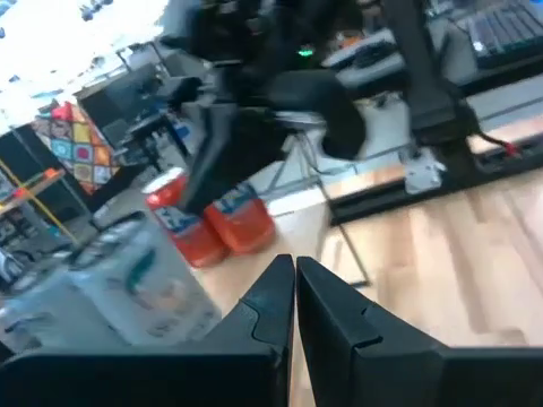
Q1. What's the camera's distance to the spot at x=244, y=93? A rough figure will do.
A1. 25 centimetres from the camera.

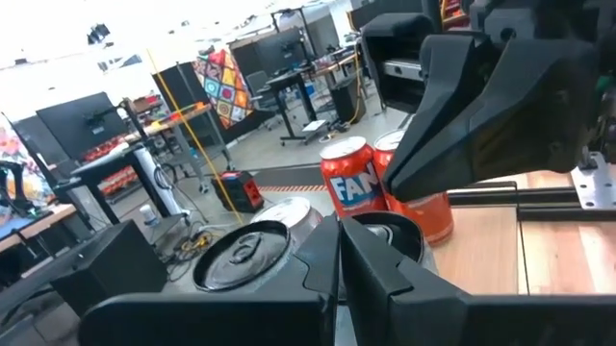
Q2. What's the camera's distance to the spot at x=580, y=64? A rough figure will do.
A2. 11 centimetres from the camera.

